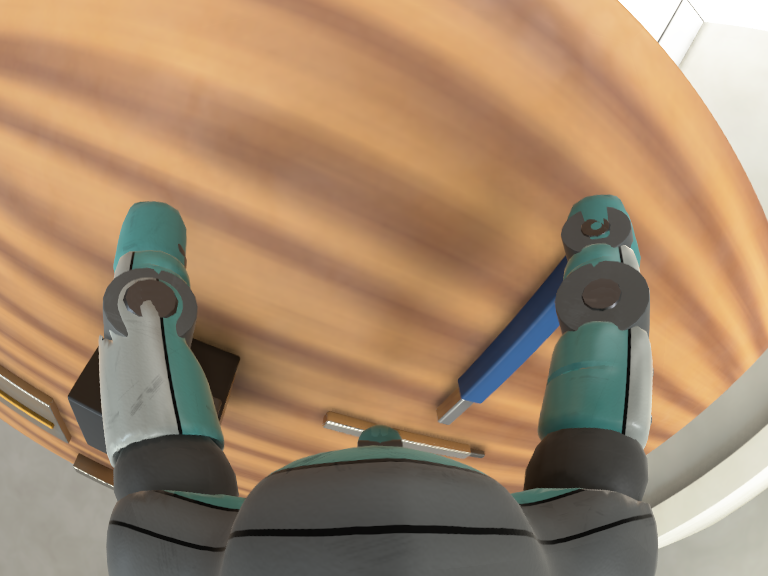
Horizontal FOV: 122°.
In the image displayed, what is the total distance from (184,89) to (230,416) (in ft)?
0.719

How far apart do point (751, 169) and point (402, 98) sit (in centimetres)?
89.4

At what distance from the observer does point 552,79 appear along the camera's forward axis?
11.2 cm

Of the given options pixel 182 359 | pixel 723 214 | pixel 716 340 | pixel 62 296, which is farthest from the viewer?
pixel 716 340

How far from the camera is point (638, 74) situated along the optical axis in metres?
0.106

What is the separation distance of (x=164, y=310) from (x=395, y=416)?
0.644 feet

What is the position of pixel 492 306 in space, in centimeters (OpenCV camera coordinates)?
(5.6, 0.9, 17.9)

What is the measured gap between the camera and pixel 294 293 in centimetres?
17.2

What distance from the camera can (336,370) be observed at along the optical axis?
20.6 centimetres

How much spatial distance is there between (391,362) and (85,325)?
210 mm

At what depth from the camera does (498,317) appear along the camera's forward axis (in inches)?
7.22

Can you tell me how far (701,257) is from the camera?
6.29 inches

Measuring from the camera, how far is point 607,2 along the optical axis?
9.0cm

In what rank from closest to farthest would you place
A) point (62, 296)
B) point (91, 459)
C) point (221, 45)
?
1. point (221, 45)
2. point (62, 296)
3. point (91, 459)

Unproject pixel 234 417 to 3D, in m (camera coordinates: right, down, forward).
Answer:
(-0.111, 0.096, 0.241)

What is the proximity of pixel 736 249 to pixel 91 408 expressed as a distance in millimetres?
383

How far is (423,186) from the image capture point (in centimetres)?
14.1

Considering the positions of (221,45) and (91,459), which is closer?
(221,45)

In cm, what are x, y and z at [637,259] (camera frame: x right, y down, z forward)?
(6.9, -0.8, 8.1)

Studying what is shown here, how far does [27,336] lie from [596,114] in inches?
16.32

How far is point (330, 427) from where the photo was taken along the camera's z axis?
0.227m

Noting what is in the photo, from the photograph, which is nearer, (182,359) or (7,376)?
(182,359)
